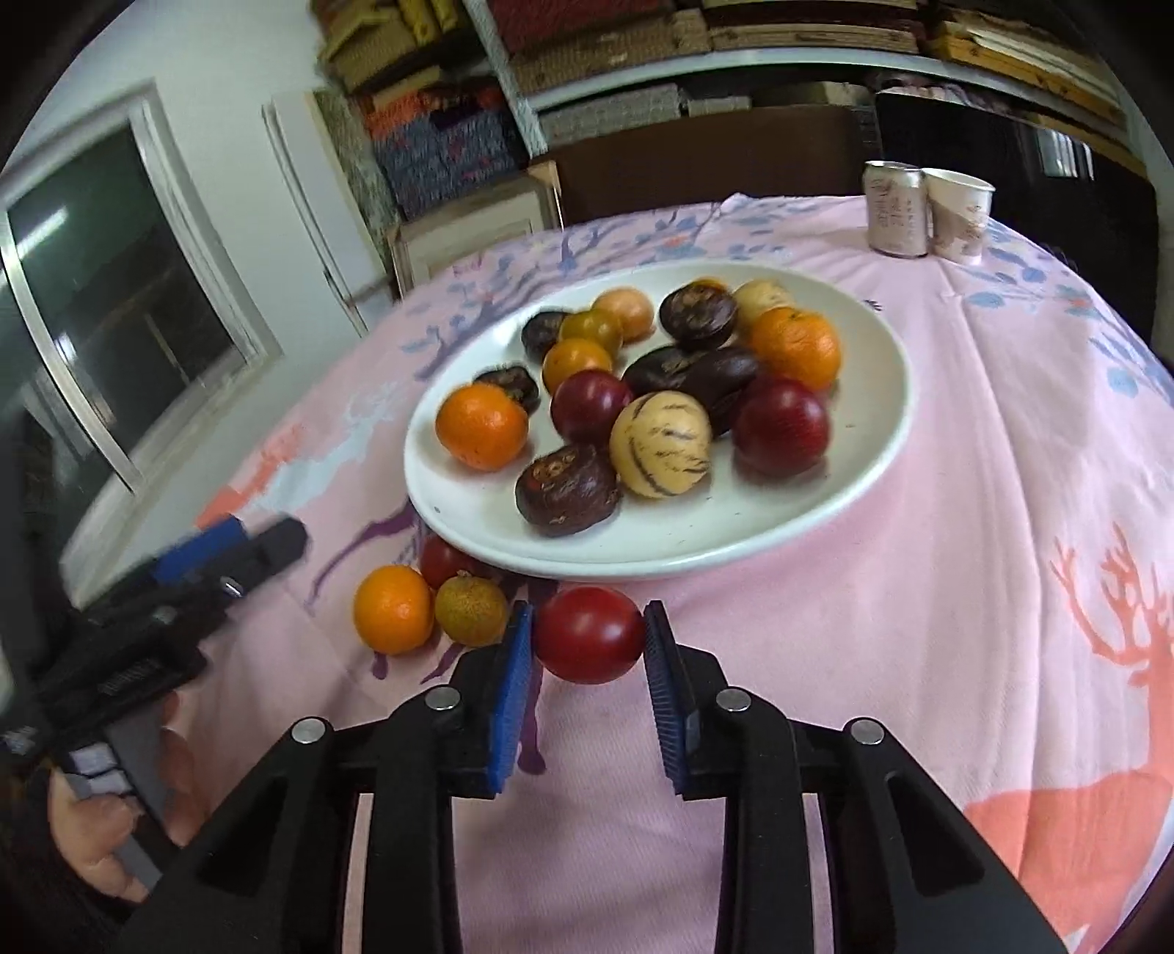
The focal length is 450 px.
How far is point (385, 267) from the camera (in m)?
1.342
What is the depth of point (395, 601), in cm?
16.1
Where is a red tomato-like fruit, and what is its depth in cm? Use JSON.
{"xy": [588, 630], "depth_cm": 11.4}
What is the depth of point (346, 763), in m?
0.061
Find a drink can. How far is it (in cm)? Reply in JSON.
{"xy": [894, 187], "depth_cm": 25.5}
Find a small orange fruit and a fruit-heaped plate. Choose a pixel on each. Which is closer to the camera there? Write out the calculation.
Small orange fruit: pixel (483, 428), depth ≈ 19.9 cm
Fruit-heaped plate: pixel (727, 518), depth ≈ 16.5 cm
Comparison: 16.5 < 19.9
Answer: fruit-heaped plate
